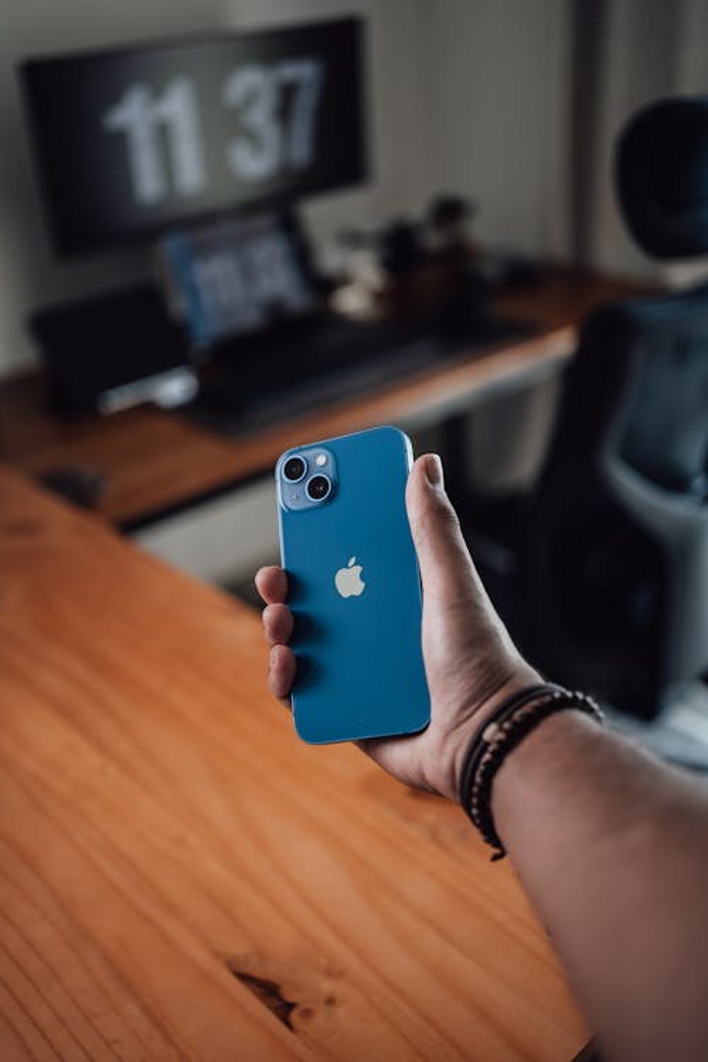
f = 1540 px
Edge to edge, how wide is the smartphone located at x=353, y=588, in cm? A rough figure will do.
Just about 6 centimeters.

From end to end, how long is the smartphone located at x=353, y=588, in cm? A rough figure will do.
Around 14 centimeters, longest side.

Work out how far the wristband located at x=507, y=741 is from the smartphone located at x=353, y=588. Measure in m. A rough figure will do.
approx 0.11 meters

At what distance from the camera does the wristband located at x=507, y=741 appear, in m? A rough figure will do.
I'd say 0.65 meters.

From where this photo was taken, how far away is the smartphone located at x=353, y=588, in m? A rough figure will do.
I'd estimate 0.72 meters.

